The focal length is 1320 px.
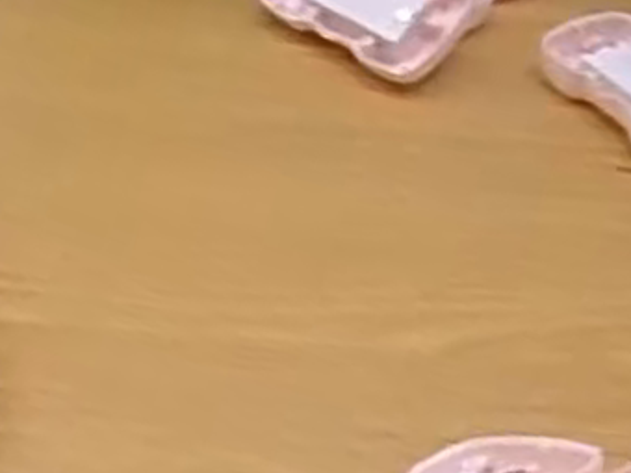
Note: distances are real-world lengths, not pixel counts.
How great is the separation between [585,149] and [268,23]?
0.144 m

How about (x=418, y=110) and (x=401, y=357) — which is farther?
(x=418, y=110)

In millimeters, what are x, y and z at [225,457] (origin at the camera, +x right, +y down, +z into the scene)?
(-26, 65, 383)

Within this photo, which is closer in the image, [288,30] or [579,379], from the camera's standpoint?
[579,379]

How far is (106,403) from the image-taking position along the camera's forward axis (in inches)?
15.44

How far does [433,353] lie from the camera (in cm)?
42.9

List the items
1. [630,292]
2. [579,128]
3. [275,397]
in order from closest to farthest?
1. [275,397]
2. [630,292]
3. [579,128]

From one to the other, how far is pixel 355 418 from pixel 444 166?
13.5 cm

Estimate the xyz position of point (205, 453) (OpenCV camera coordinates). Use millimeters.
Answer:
(-32, 64, 383)

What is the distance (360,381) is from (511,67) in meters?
0.188

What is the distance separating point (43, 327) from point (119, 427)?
4.8cm

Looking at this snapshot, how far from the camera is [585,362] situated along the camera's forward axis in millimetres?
434

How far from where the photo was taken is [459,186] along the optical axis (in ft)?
1.623

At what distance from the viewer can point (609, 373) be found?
431 mm

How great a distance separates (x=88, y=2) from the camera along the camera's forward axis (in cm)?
57.2

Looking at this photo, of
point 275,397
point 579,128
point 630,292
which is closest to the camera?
point 275,397

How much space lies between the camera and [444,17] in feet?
1.757

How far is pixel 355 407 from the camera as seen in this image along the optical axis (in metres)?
0.405

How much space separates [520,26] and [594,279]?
0.498 feet

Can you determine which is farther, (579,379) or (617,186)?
(617,186)

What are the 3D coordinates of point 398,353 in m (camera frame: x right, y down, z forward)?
(0.027, 0.038, 0.427)

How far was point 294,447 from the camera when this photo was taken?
1.275ft

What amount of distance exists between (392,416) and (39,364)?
0.109 m
